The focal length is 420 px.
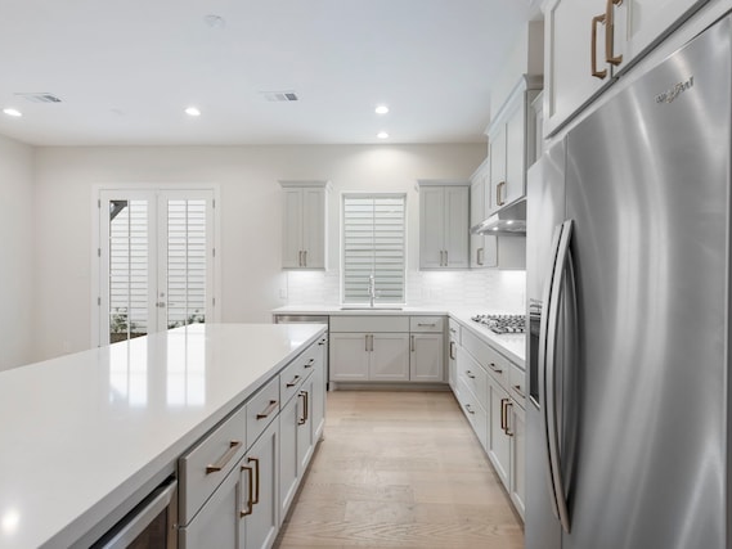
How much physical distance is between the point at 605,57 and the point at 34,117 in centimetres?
525

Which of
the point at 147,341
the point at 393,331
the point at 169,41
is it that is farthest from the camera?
the point at 393,331

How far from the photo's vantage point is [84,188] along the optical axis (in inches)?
209

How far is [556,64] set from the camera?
1619mm

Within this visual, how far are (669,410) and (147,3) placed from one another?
3.14 meters

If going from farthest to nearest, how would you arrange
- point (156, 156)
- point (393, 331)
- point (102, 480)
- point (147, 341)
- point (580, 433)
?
point (156, 156) > point (393, 331) > point (147, 341) > point (580, 433) > point (102, 480)

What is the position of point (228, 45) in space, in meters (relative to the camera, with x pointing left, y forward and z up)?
(0.95, 2.96, 1.59)

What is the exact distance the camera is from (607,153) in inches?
37.0

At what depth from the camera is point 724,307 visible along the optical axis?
2.06ft

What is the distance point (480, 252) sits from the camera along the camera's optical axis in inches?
168

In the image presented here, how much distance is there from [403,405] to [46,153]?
5261 millimetres

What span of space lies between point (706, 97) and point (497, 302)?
4078mm

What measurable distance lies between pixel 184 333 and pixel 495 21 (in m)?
2.72

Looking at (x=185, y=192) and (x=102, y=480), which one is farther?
(x=185, y=192)

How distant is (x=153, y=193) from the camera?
5250 mm

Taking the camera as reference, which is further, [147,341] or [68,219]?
[68,219]

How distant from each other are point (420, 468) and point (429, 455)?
0.69 ft

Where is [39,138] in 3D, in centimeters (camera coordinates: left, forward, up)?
(379, 502, 159)

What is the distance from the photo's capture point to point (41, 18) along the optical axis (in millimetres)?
2693

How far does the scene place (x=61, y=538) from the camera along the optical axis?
2.00 ft

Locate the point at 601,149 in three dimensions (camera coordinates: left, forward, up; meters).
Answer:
(-0.54, 0.97, 0.29)

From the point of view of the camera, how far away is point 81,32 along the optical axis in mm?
2842

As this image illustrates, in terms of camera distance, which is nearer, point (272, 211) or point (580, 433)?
point (580, 433)
